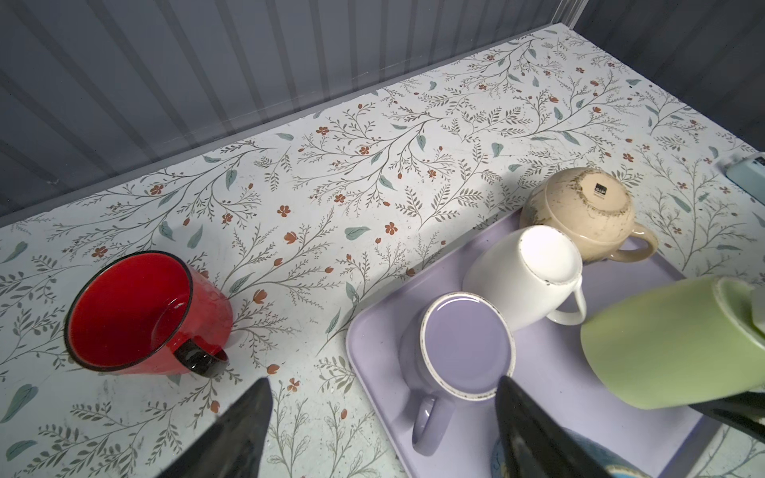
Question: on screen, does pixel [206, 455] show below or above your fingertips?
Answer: Pixel [206, 455] appears below the fingertips in the shot.

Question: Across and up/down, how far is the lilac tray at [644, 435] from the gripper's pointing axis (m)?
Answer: The gripper should go 0.251 meters right and 0.183 meters down.

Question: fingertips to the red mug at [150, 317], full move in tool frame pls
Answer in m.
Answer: In the gripper frame, the offset from the fingertips to the red mug at [150, 317] is 0.231 meters left, 0.098 meters down and 0.149 meters forward.

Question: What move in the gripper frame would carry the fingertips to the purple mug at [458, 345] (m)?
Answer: In the gripper's frame, the offset from the fingertips to the purple mug at [458, 345] is 0.059 meters right, 0.071 meters down and 0.086 meters forward.

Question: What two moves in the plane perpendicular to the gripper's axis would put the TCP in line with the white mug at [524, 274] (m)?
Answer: Aligning the claw with the white mug at [524, 274] in gripper coordinates takes 0.117 meters right and 0.034 meters down.

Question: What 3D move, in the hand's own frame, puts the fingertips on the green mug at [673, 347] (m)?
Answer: The fingertips will meet the green mug at [673, 347] after a gripper-frame move of 0.212 meters right, 0.065 meters down and 0.077 meters forward.

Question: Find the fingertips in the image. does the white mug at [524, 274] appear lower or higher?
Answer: In the image, the white mug at [524, 274] appears higher than the fingertips.

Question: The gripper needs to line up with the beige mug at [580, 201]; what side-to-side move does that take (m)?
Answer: Should be 0.199 meters right.

